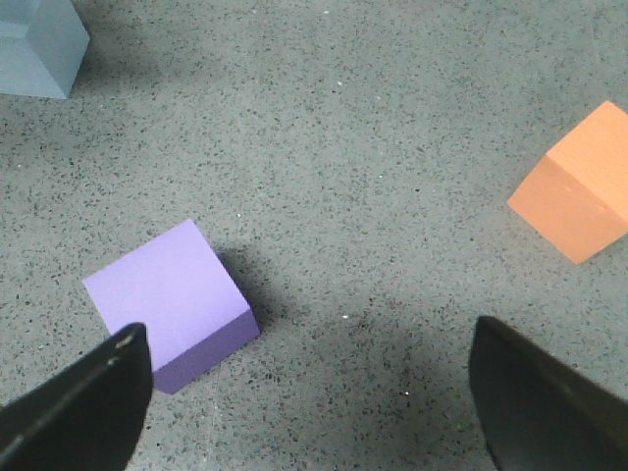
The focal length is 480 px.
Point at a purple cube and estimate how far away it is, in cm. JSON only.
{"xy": [171, 285], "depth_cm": 24.0}
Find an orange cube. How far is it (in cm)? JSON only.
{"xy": [572, 198], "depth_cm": 27.9}
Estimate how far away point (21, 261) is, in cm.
30.4
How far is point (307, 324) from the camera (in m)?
0.292
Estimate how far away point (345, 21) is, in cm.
39.4
